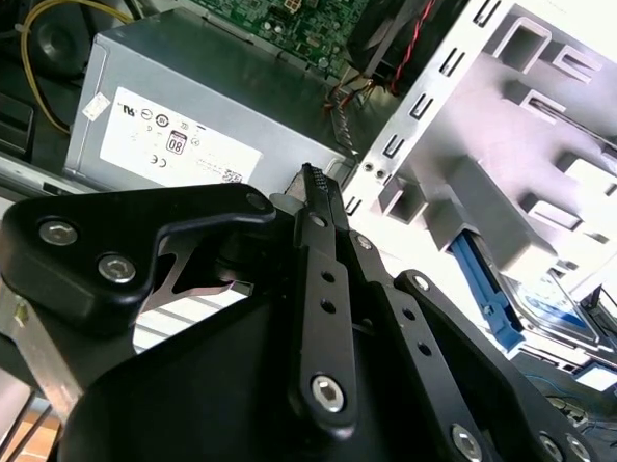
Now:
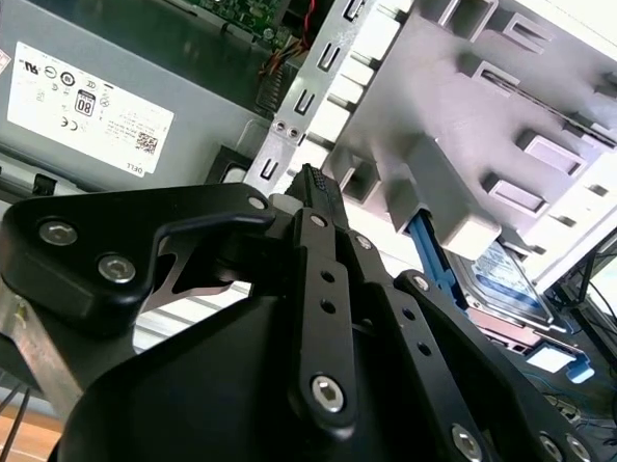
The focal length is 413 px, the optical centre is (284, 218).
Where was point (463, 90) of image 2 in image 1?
[509, 116]
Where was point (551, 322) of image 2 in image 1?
[598, 342]
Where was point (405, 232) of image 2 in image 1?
[448, 250]
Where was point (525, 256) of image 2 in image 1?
[563, 274]
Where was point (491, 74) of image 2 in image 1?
[539, 102]
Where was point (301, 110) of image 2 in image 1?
[390, 153]
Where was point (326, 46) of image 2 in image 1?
[420, 96]
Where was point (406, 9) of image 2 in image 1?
hidden
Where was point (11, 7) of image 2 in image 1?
[116, 56]
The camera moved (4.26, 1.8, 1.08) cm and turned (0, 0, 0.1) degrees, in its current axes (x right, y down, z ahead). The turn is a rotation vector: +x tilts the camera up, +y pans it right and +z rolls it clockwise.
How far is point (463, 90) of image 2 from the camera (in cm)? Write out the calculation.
In image 1: (509, 116)
Lens distortion: small
With the camera's turn undone = (509, 116) rotated by (0, 0, -0.1) degrees = (509, 116)
Shift in x = 509 - 463 = 46 px
Pixels from centre = 509 - 284 = 225 px
Depth = (focal length * move right - pixels from centre * move ahead) / shift = (413 * 4.26 - 225 * 1.08) / 46 = (1759.38 - 243) / 46 = 1516.38 / 46 = 33.0 cm
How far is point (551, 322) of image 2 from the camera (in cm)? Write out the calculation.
In image 1: (598, 342)
Lens distortion: small
With the camera's turn undone = (598, 342) rotated by (0, 0, -0.1) degrees = (598, 341)
Shift in x = 598 - 551 = 47 px
Pixels from centre = 598 - 284 = 314 px
Depth = (focal length * move right - pixels from centre * move ahead) / shift = (413 * 4.26 - 314 * 1.08) / 47 = (1759.38 - 339.12) / 47 = 1420.26 / 47 = 30.2 cm
